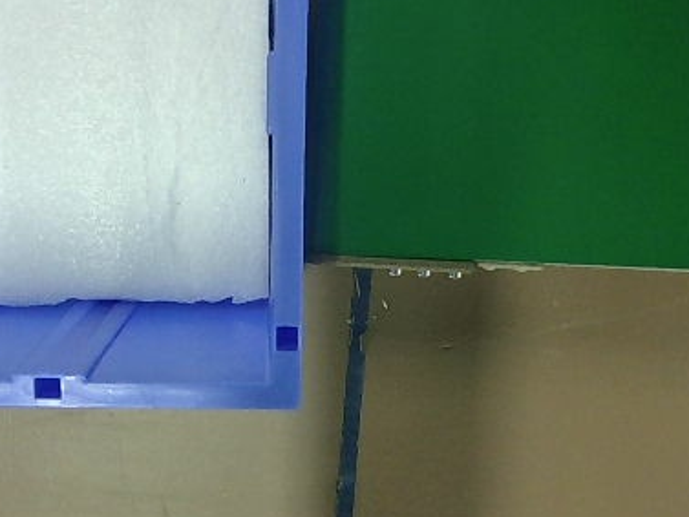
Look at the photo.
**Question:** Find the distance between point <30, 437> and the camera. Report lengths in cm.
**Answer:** around 47.4 cm

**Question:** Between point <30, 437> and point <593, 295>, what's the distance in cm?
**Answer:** around 32.9 cm

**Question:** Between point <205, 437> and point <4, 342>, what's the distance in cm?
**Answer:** around 14.6 cm

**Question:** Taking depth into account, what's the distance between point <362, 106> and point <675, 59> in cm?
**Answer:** around 14.1 cm

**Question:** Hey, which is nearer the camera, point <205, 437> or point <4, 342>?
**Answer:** point <4, 342>

